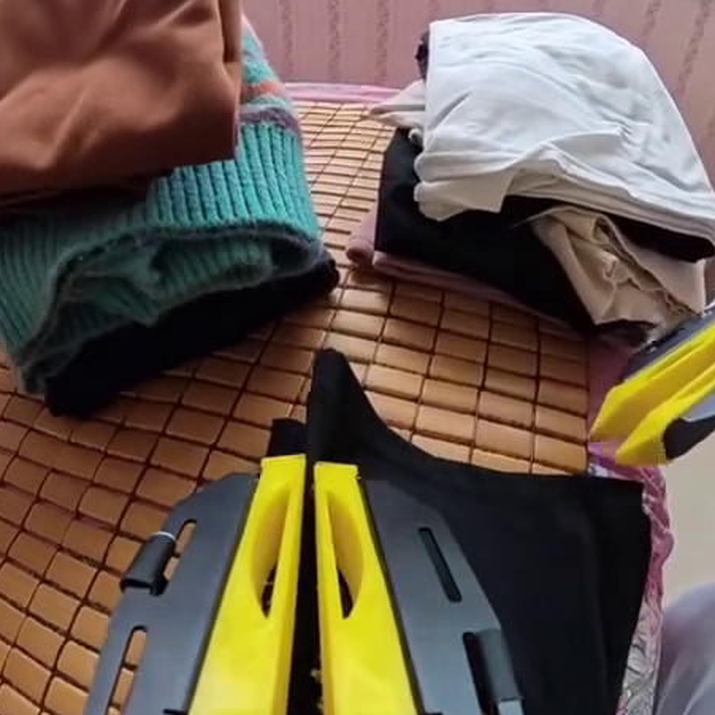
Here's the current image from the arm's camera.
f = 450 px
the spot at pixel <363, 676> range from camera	5.9 cm.
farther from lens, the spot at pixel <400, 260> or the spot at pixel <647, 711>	The spot at pixel <400, 260>.
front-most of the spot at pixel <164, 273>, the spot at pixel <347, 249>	The spot at pixel <164, 273>.
